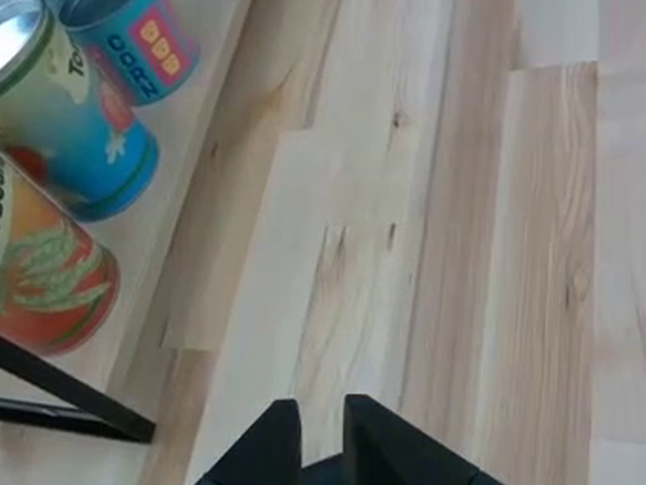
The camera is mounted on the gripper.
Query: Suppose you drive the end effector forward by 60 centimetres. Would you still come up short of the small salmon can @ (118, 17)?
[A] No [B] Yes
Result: A
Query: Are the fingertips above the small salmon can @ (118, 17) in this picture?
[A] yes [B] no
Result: B
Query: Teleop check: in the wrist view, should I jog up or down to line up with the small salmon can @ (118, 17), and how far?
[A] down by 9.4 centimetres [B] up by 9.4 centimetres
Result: B
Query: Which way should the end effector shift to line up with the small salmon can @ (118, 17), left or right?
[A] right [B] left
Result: B
